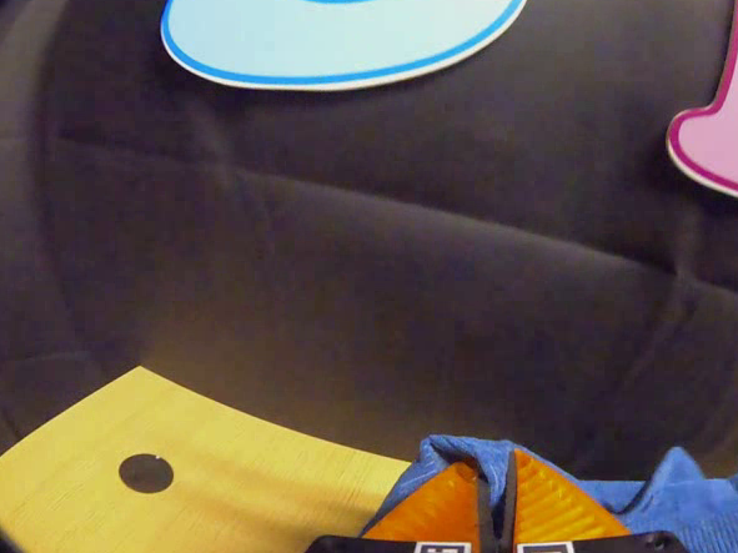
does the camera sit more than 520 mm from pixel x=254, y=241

No.

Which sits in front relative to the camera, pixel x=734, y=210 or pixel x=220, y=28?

Pixel x=734, y=210, it seems.

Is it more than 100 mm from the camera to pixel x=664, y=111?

Yes.

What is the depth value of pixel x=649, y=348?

Looks like 209 mm.

